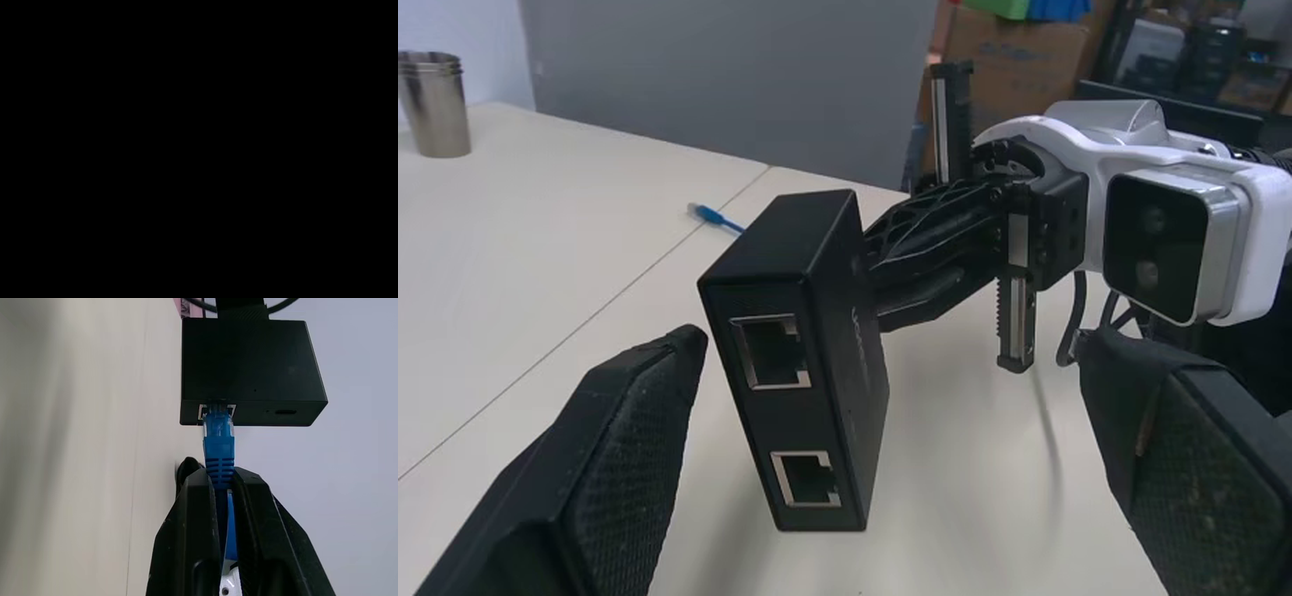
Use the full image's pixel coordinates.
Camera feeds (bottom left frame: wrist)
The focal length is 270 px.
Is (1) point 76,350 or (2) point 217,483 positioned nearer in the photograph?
(2) point 217,483

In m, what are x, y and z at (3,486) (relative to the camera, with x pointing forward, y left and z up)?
(0.163, 0.122, -0.025)

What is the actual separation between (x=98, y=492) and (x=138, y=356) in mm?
237

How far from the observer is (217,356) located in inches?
4.38

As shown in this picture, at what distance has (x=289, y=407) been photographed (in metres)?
0.107

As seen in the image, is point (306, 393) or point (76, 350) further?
point (76, 350)

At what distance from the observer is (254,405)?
0.343 ft

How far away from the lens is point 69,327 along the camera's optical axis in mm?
254

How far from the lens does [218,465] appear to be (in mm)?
96

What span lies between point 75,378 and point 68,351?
0.084ft

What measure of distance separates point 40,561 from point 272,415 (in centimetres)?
17.9

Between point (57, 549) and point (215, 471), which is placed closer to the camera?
point (215, 471)

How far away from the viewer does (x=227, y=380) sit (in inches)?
4.16

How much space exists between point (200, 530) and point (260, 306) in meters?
0.126

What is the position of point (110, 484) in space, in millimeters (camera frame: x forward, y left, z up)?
(279, 93, -39)

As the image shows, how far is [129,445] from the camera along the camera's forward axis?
334 mm

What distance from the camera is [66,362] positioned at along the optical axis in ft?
0.794
